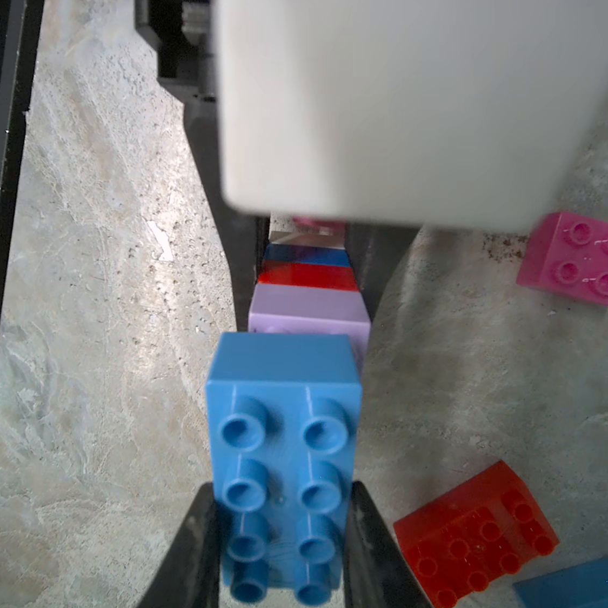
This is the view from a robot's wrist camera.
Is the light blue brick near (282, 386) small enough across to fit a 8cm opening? yes
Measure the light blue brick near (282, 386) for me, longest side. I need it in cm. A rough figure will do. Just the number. 6
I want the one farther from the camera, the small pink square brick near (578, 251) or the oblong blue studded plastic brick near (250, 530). small pink square brick
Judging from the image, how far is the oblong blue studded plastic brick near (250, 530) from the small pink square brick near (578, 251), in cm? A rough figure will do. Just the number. 16
